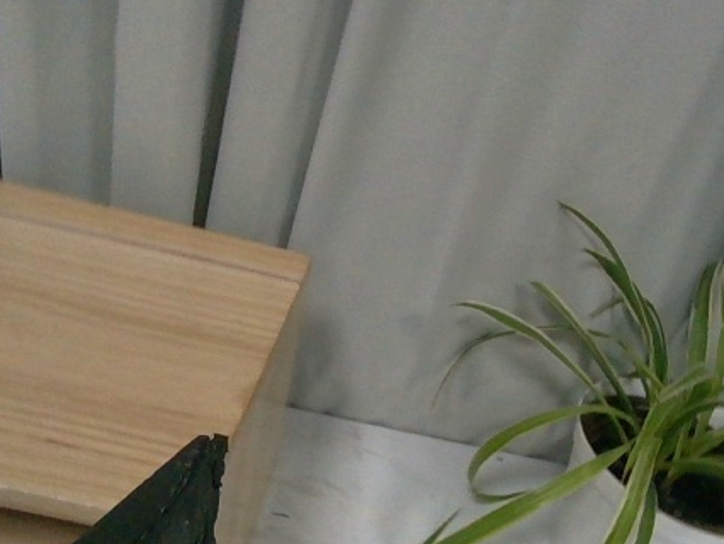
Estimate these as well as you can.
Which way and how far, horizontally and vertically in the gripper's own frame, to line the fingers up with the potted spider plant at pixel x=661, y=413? Right: 0.16 m / down: 0.24 m.
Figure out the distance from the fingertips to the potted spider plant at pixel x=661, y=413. 0.42 m.
